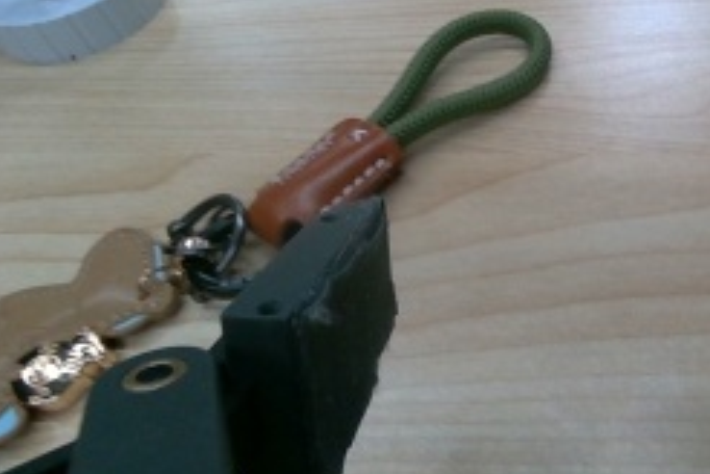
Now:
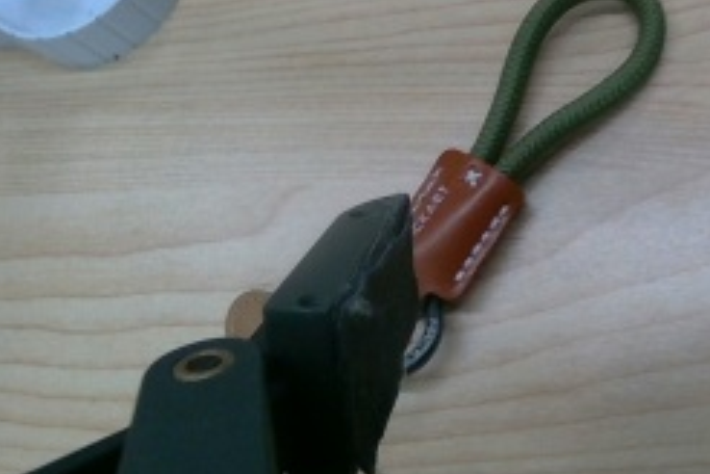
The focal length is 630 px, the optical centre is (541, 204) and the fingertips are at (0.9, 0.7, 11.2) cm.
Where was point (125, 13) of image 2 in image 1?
[94, 19]
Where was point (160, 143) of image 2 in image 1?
[85, 118]
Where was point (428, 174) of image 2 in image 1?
[321, 137]
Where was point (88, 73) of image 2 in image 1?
[41, 68]
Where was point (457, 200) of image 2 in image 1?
[342, 153]
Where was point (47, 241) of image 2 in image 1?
out of view
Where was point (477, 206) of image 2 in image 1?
[360, 158]
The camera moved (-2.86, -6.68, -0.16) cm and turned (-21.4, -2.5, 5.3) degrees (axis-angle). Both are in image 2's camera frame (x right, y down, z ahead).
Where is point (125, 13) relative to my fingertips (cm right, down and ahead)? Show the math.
In image 1: (94, 19)
Lens distortion: small
Without the rotation = (94, 19) rotated by (21.4, 2.5, -5.3) degrees = (25, -218)
Parallax in y = -218 - 13 = -231 px
Pixels from centre = -218 - 204 = -422 px
Depth = (focal length * move down - pixels from centre * move ahead) / parallax = (630 * (-6.68) - (-422) * (-0.16)) / (-231) = (-4208.4 - 67.52) / (-231) = -4275.92 / (-231) = 18.5 cm
Right of the camera ~ -12.4 cm
Down from the camera ~ -5.7 cm
From the fingertips = (right, down, depth) - fingertips = (-12.4, -5.7, 18.5) - (0.9, 0.7, 11.2) = (-13.3, -6.4, 7.3) cm
Between the fingers? no
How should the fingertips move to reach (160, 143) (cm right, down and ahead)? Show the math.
In image 1: (85, 118)
Lens distortion: small
Without the rotation = (85, 118) rotated by (21.4, 2.5, -5.3) degrees = (58, -91)
Parallax in y = -91 - 143 = -234 px
Pixels from centre = -91 - 204 = -295 px
Depth = (focal length * move down - pixels from centre * move ahead) / parallax = (630 * (-6.68) - (-295) * (-0.16)) / (-234) = (-4208.4 - 47.2) / (-234) = -4255.6 / (-234) = 18.2 cm
Right of the camera = (x - centre x) * depth / focal length = (160 - 541) * 18.2 / 630 = -11.0 cm
Down from the camera = (y - centre y) * depth / focal length = (143 - 204) * 18.2 / 630 = -1.8 cm
From the fingertips = (right, down, depth) - fingertips = (-11.0, -1.8, 18.2) - (0.9, 0.7, 11.2) = (-11.9, -2.5, 7.0) cm
Between the fingers? no
